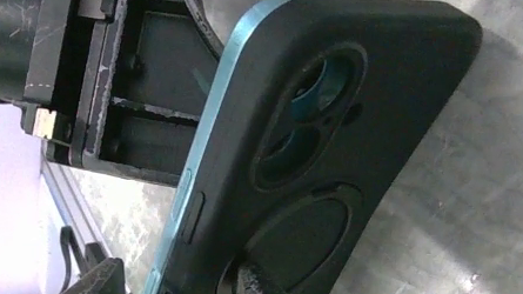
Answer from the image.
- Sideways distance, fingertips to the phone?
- Close to 37 millimetres to the right.
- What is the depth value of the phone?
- I'd estimate 113 millimetres.
